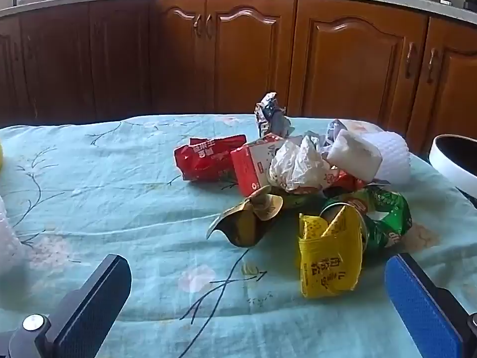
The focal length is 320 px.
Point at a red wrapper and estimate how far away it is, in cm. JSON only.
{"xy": [203, 158], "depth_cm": 38.1}
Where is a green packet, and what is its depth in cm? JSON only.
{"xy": [383, 210], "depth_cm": 31.2}
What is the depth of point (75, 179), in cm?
37.3
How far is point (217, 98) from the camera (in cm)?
136.2
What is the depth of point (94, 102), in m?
1.382
